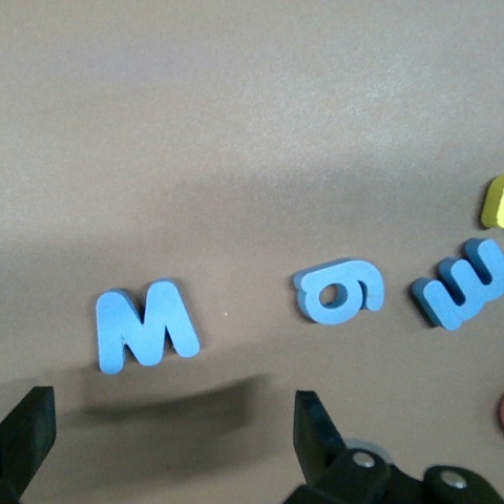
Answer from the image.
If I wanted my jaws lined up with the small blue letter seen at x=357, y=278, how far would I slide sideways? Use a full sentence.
Compared with the fingertips, the small blue letter seen at x=357, y=278 sits off to the side by 7.2 centimetres to the right.
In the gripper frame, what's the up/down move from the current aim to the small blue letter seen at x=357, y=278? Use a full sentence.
In the tool frame, the up-or-down offset from the tool line to the small blue letter seen at x=357, y=278 is 5.4 centimetres up.
